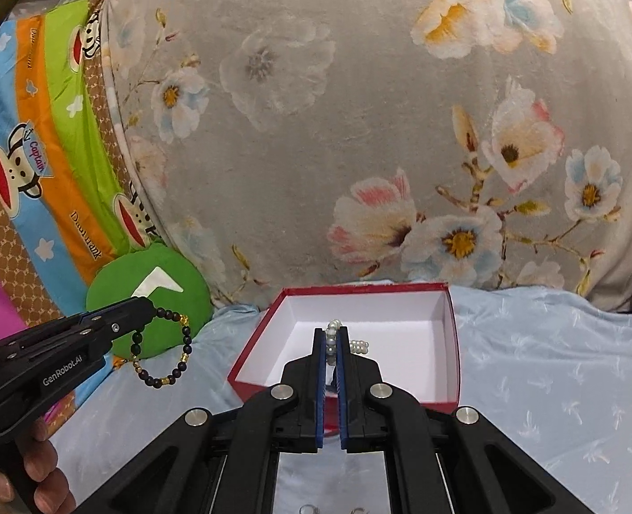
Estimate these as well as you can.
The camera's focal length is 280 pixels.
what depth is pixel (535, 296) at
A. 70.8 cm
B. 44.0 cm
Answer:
B
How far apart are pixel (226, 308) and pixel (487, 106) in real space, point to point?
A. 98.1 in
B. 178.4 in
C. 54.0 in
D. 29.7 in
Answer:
D
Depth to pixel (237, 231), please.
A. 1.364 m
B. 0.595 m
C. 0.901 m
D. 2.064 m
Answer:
B
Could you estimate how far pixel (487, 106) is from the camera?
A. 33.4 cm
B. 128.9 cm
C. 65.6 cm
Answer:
A
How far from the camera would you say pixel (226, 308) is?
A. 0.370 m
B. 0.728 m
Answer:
B
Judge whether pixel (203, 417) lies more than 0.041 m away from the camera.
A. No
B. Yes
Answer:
B
